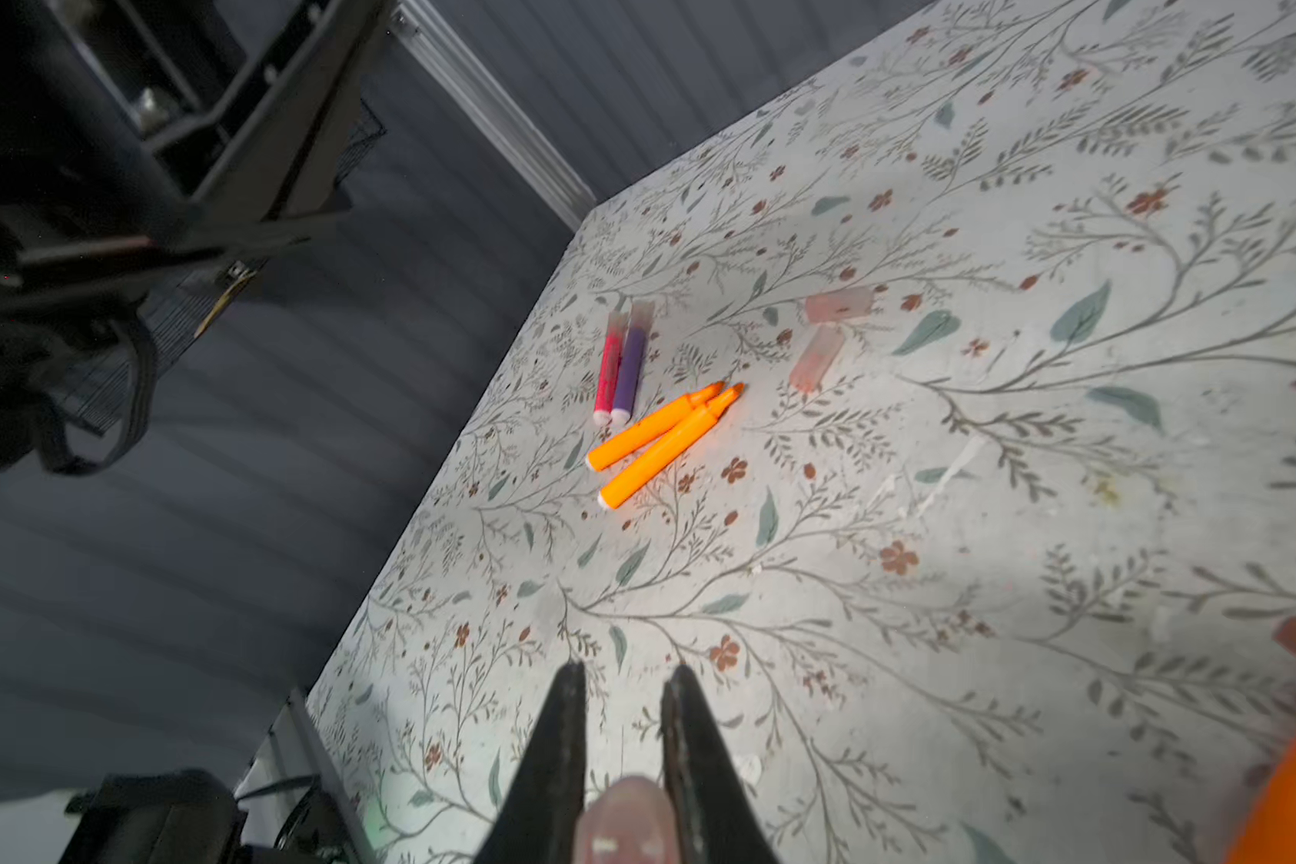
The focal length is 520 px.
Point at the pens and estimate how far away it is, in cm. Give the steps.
Position in the image: (656, 426)
Edges: (590, 465), (721, 383)
Size in pixels = √((721 − 590)² + (465 − 383)²) = 155 px
Real size ≈ 11.6 cm
Distance = focal length × real size / size in pixels = 520 × 11.6 / 155 = 38.9 cm
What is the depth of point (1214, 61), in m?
0.237
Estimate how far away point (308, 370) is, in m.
0.607
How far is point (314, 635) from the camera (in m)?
0.589
